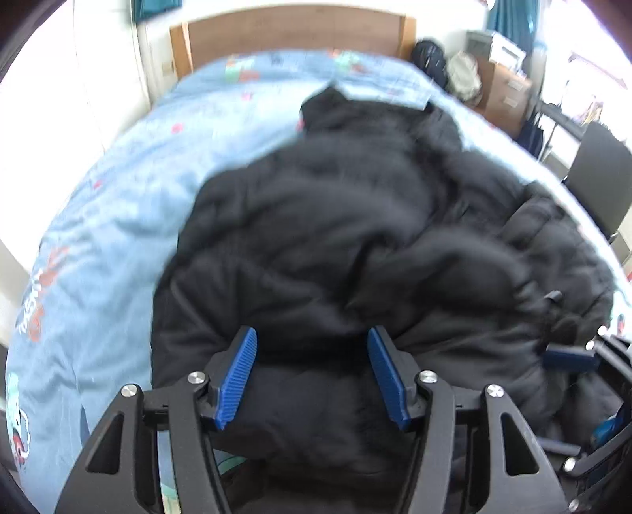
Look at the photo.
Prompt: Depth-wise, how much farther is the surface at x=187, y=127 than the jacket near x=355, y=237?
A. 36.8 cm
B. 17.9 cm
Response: A.

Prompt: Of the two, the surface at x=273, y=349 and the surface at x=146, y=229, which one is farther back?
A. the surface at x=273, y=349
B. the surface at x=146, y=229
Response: B.

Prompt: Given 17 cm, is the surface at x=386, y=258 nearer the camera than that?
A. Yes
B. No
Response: A.

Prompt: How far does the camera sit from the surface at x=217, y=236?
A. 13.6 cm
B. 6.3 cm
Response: A.

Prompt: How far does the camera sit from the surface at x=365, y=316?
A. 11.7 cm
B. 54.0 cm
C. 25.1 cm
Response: A.

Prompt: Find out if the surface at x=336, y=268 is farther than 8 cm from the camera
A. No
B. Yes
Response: B.

